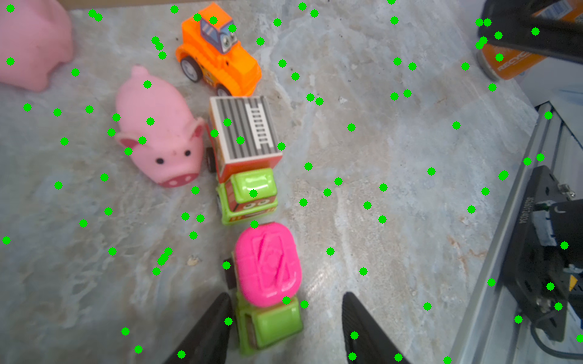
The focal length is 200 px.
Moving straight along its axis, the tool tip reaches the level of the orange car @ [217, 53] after 3 in.
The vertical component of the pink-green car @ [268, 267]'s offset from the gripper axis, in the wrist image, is 1 in up.
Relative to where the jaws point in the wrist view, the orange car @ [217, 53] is 4 in up.
